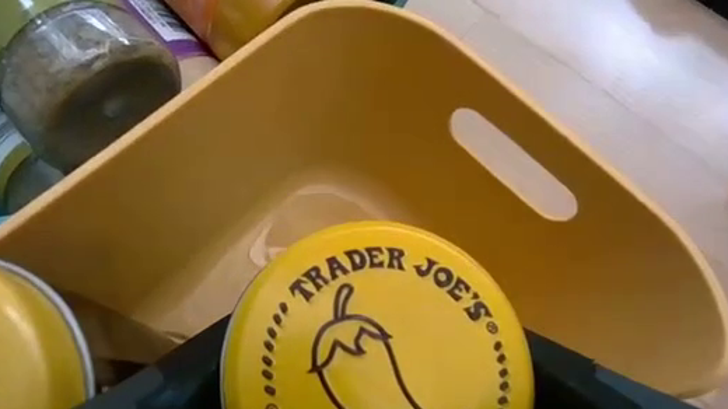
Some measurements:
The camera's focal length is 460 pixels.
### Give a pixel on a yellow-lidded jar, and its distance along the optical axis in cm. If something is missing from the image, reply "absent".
(377, 366), 6.6 centimetres

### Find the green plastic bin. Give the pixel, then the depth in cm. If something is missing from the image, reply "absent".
absent

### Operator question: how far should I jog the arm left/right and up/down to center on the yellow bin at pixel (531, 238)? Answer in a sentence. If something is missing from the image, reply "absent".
The move is 5.7 centimetres right and 1.0 centimetres up.

